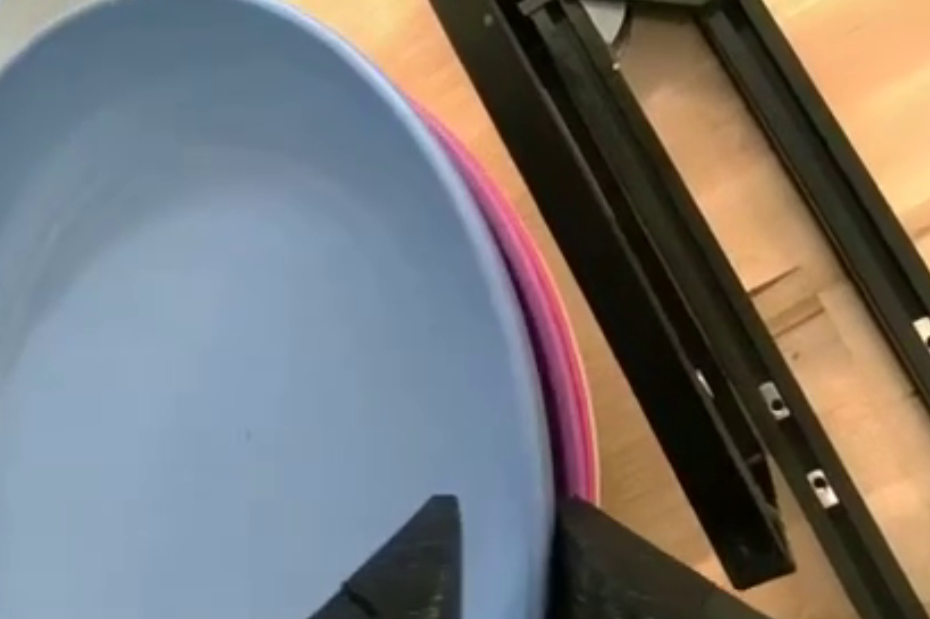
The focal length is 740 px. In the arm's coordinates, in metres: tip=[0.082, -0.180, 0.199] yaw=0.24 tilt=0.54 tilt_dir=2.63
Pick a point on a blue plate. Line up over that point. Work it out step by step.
Blue plate: pixel (205, 363)
Spot straight below the gripper: (677, 446)
Gap right in the picture ≈ -0.083 m
Gap up in the picture ≈ 0.027 m
Picture right, in the arm's axes = (cos(yaw), sin(yaw)) = (cos(0.24), sin(0.24)) = (0.971, 0.238)
Picture up, in the arm's axes = (-sin(yaw), cos(yaw)) = (-0.238, 0.971)
Move = gap right × picture right + gap up × picture up = -0.083 × (0.971, 0.238) + 0.027 × (-0.238, 0.971) = (-0.087, 0.006) m
Goal = tip + move = (0.082, -0.180) + (-0.087, 0.006) = (-0.005, -0.174) m
Length of the move = √((-0.087)² + 0.006²) = 0.087 m
Lined up to begin with (within 0.02 m)? 0.087 ≥ 0.02, so no
